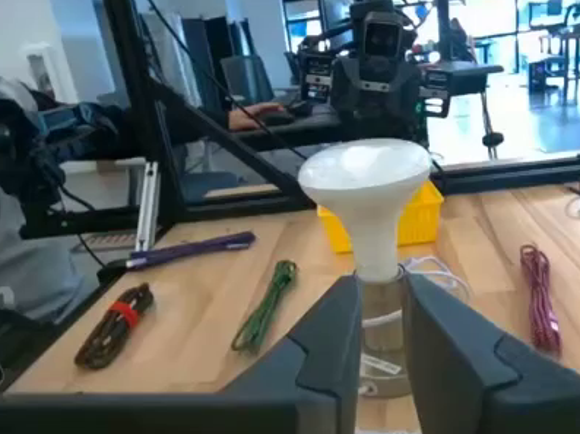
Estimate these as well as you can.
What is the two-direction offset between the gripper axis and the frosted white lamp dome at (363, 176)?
right by 0.5 centimetres, down by 3.0 centimetres
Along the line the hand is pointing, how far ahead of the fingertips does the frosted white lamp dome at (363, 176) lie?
20.1 centimetres
